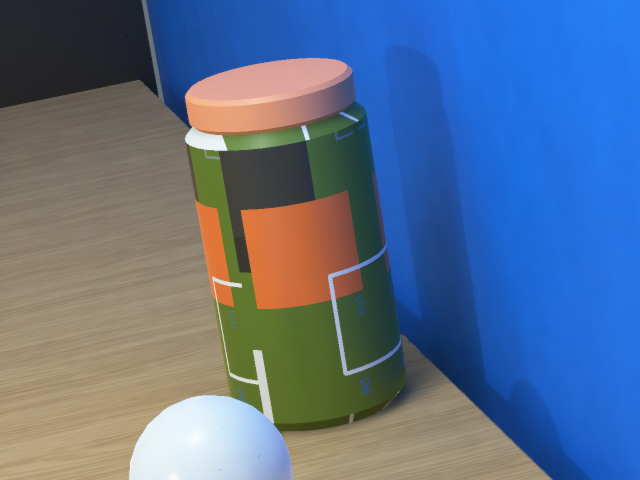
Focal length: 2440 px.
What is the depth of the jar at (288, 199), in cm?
104.9
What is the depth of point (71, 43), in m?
1.770
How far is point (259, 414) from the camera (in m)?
0.914
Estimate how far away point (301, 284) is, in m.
1.014
